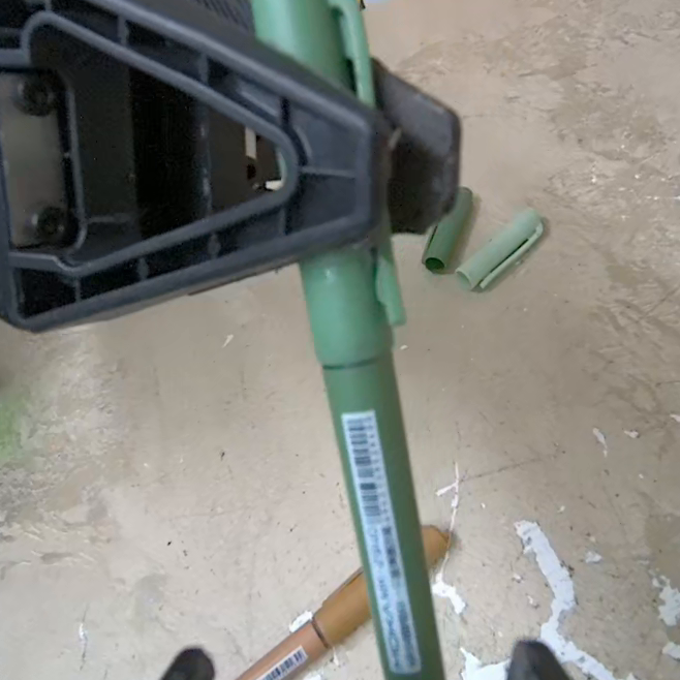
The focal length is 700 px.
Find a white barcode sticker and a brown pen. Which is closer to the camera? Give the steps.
White barcode sticker: pixel (359, 424), depth ≈ 10.7 cm
Brown pen: pixel (345, 613), depth ≈ 26.6 cm
Depths: 10.7 < 26.6
Closer: white barcode sticker
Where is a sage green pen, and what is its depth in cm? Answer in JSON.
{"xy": [304, 10], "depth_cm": 10.4}
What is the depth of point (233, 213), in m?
0.107
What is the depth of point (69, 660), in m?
0.294
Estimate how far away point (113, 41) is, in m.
0.109
